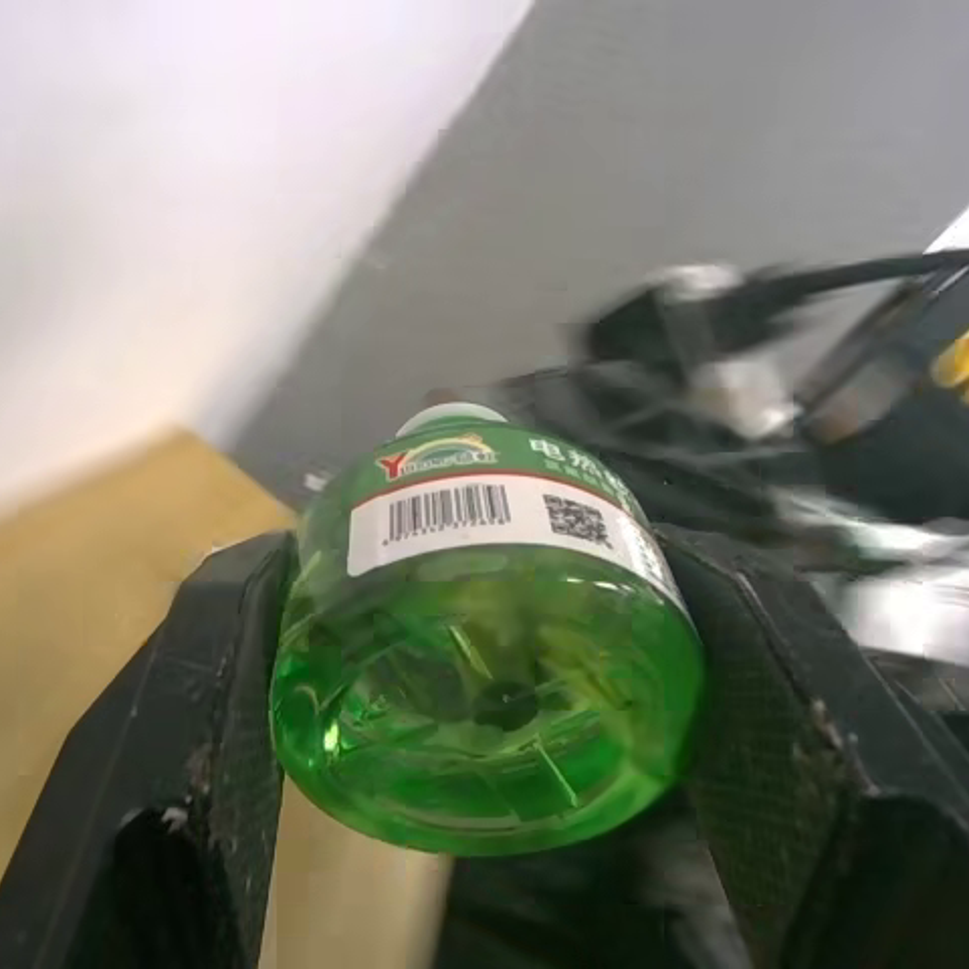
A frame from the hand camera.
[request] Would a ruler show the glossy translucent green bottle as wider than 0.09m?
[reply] no
